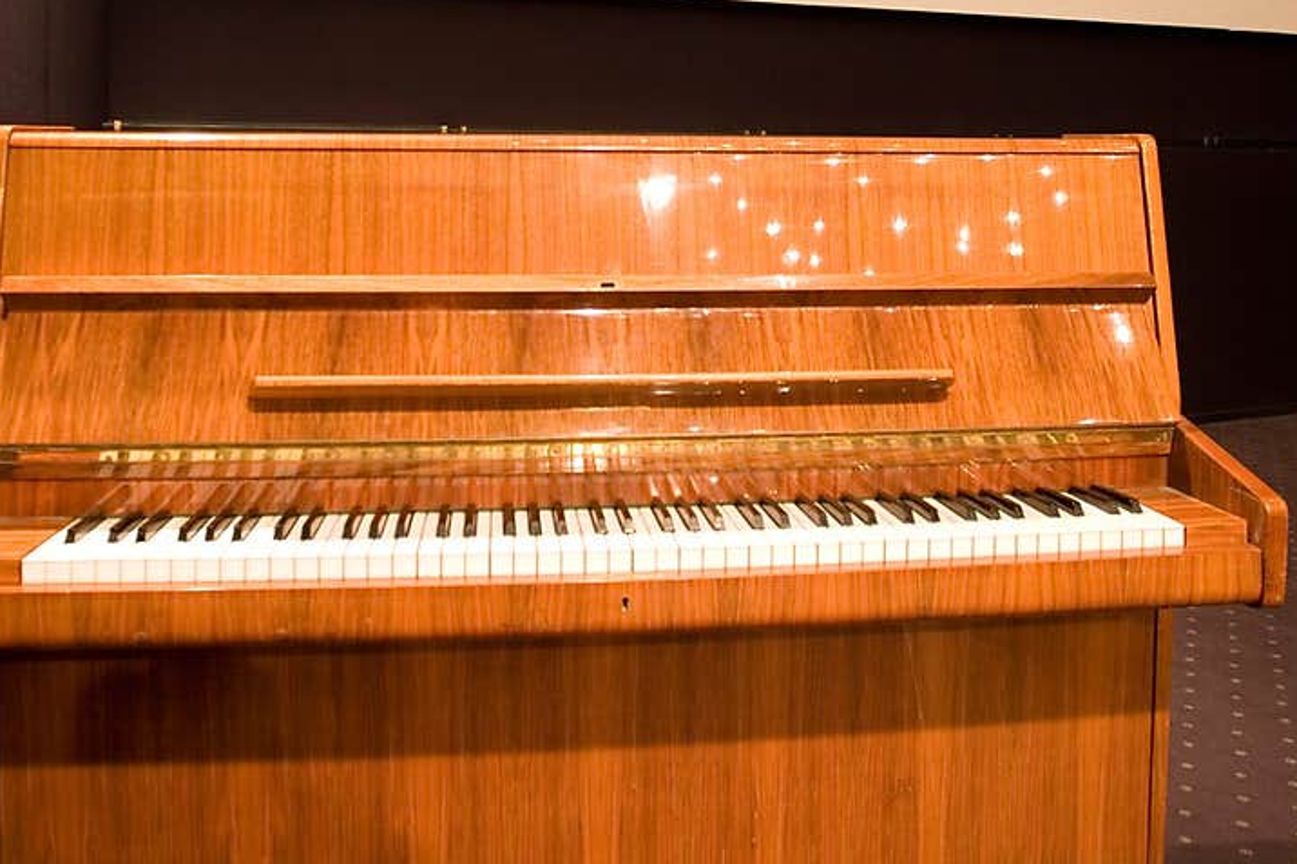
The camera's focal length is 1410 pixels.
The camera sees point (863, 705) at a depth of 1.6 metres.
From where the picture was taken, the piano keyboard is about 1.4 metres away.
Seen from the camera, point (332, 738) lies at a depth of 1.6 metres.
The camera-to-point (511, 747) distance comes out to 1.6 metres.
